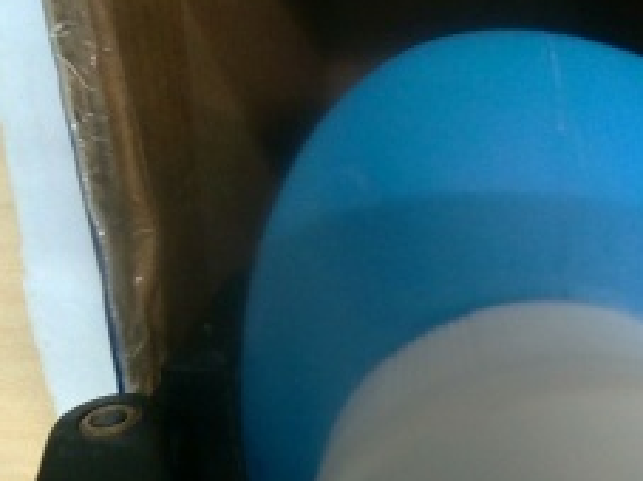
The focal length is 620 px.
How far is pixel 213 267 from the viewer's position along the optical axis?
10.0cm

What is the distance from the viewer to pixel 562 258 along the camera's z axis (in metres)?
0.072

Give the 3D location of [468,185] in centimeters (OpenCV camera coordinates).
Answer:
(1.8, -0.7, 7.5)

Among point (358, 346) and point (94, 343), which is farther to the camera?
point (94, 343)

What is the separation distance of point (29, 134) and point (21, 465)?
0.177 m

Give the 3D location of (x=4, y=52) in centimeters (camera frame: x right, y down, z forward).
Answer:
(-11.9, -7.2, 25.2)

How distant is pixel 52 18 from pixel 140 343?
41mm

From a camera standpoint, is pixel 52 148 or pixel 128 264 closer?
pixel 128 264

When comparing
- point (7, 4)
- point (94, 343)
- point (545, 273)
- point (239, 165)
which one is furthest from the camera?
point (94, 343)

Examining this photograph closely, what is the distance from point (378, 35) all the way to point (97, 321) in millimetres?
172

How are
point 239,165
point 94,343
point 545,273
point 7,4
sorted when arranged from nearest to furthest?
1. point 545,273
2. point 239,165
3. point 7,4
4. point 94,343

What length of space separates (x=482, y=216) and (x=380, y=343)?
0.020 metres

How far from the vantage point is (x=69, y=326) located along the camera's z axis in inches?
11.24

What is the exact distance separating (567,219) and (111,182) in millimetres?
56

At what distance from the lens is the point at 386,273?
7.7 centimetres

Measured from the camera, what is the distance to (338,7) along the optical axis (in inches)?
8.70

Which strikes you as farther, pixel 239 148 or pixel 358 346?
pixel 239 148

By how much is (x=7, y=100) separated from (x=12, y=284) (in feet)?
0.291

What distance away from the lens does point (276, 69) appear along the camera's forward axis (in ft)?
0.482

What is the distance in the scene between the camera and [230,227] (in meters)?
0.108

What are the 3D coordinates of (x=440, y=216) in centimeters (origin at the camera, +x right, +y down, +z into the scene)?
(1.5, -0.3, 7.5)

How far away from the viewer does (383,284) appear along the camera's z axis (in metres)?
0.077

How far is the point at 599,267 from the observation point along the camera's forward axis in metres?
0.072
